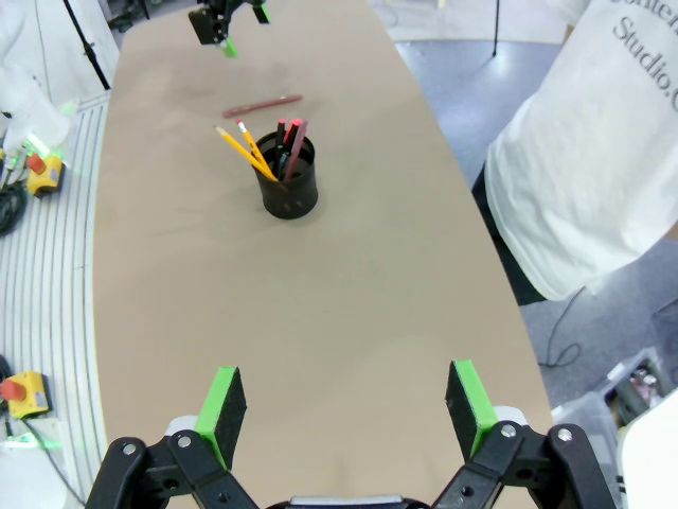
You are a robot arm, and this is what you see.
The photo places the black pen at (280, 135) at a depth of 47.3 centimeters.
